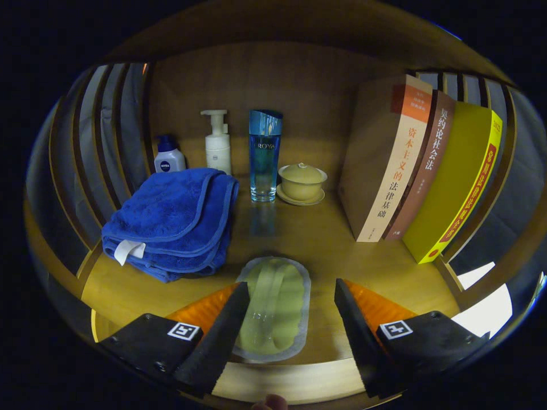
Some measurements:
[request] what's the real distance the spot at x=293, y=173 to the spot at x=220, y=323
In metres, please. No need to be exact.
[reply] 0.27
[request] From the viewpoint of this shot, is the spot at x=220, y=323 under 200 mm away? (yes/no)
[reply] yes
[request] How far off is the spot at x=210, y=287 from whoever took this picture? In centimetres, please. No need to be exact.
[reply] 18
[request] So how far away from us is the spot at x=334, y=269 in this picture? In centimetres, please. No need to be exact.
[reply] 21
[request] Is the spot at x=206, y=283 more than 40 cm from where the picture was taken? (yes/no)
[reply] no
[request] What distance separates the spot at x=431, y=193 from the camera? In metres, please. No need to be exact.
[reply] 0.19
